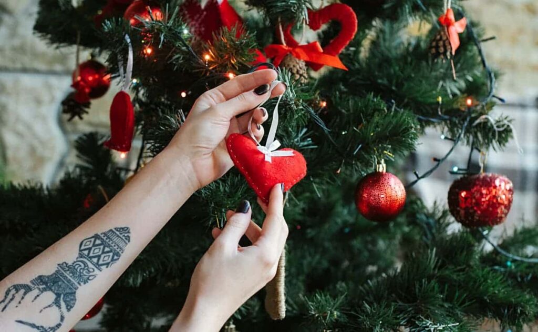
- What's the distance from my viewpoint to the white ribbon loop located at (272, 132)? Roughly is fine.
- ~0.81 metres
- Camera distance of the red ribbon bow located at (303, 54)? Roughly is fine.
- ~0.92 metres
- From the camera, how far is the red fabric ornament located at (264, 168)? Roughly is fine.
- ~0.79 metres
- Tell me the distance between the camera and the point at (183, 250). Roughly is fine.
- ~1.01 metres
